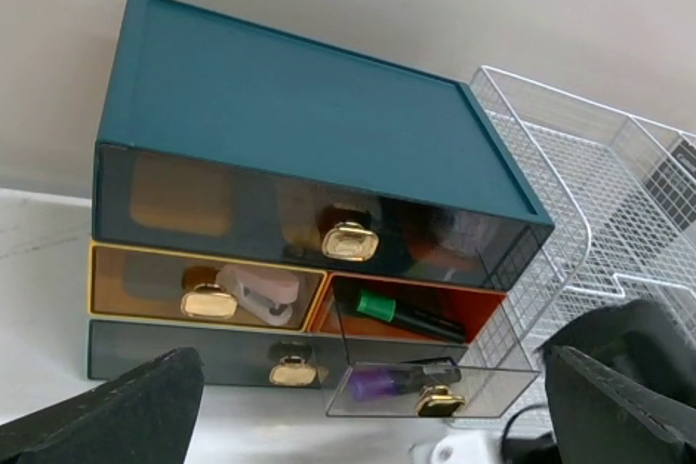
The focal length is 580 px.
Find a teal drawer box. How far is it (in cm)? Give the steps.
Pixel: (255, 143)
Opposite edges: (104, 112), (544, 209)
Span in the image = sqrt((544 - 104)**2 + (209 - 112)**2) = 451 px
Physical span ~ 31.8 cm
Distance from the camera = focal length * physical span / span in the image = 580 * 31.8 / 451 = 40.9 cm
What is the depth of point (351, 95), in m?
0.487
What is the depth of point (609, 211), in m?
0.757
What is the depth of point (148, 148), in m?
0.335
